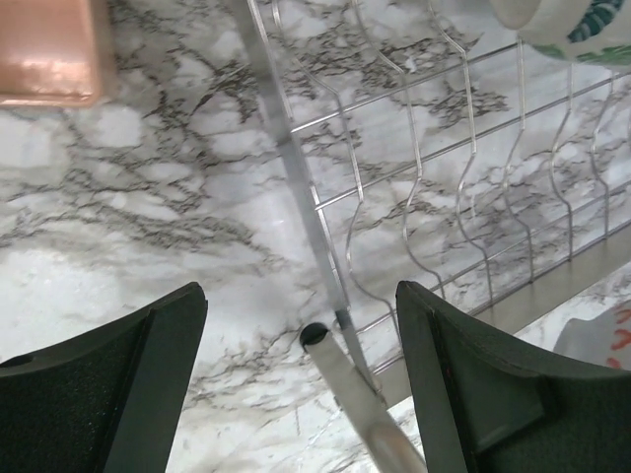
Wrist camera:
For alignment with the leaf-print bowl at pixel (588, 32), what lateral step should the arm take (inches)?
4.5 in to the right, more or less.
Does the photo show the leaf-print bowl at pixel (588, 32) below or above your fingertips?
In the photo, the leaf-print bowl at pixel (588, 32) is above the fingertips.
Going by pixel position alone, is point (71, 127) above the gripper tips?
Yes.
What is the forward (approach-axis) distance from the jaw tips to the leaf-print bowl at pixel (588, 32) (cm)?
The leaf-print bowl at pixel (588, 32) is 7.9 cm ahead.
